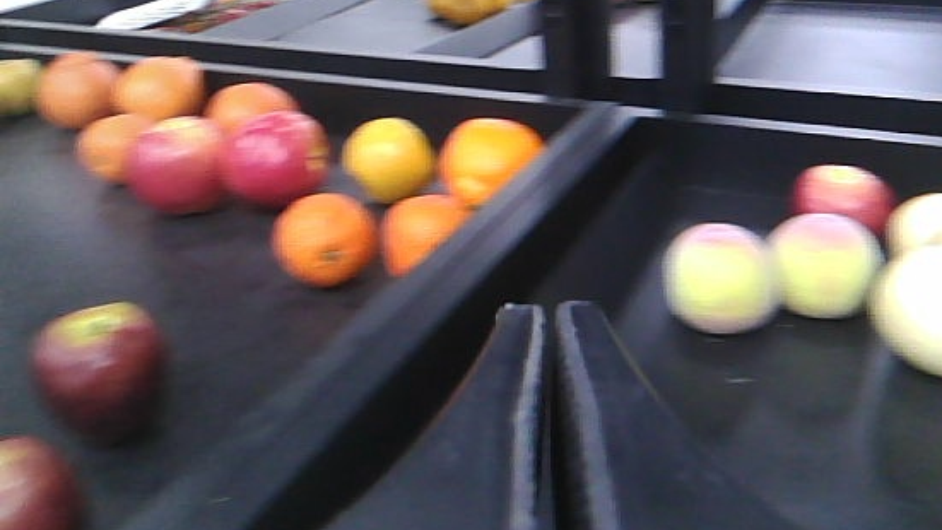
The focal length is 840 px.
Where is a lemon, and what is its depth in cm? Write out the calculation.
Location: (388, 158)
Opposite edges: (362, 185), (419, 128)
Span in the image = sqrt((419 - 362)**2 + (185 - 128)**2) = 81 px
True span ~ 7.6 cm
Distance = focal length * true span / span in the image = 840 * 7.6 / 81 = 78.8 cm
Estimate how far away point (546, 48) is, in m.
0.901
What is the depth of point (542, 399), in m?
0.101
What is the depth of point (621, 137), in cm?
80.5
